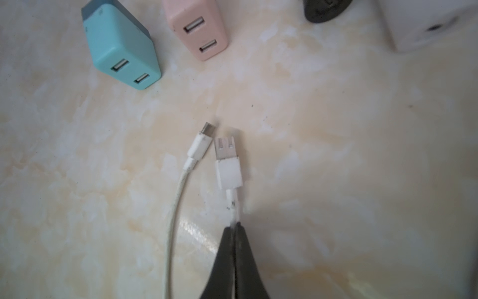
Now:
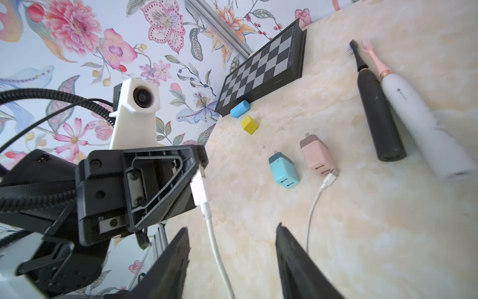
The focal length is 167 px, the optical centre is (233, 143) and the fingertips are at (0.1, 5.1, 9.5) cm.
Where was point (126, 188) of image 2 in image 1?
out of view
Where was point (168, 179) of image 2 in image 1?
out of view
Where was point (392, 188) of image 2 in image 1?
[313, 72]
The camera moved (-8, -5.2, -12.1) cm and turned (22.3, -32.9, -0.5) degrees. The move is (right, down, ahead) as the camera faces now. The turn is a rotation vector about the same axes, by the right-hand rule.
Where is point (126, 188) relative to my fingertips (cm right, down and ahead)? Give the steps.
Same point in image 1: out of view, so can't triangulate
Estimated depth ≈ 13.2 cm
Right of the camera ≈ -8.4 cm
Down from the camera ≈ 3.3 cm
From the fingertips = (right, down, depth) − fingertips = (-8.4, 3.3, 13.2) − (0.1, 5.1, 9.5) = (-8.5, -1.8, 3.7) cm
Between the fingers? no
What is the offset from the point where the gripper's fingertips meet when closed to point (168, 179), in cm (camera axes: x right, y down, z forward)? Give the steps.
Same point in image 1: out of view, so can't triangulate
Estimated depth ≈ 15.1 cm
Right of the camera ≈ -5.9 cm
Down from the camera ≈ 3.0 cm
From the fingertips = (right, down, depth) − fingertips = (-5.9, 3.0, 15.1) − (0.1, 5.1, 9.5) = (-6.0, -2.1, 5.6) cm
Between the fingers? no
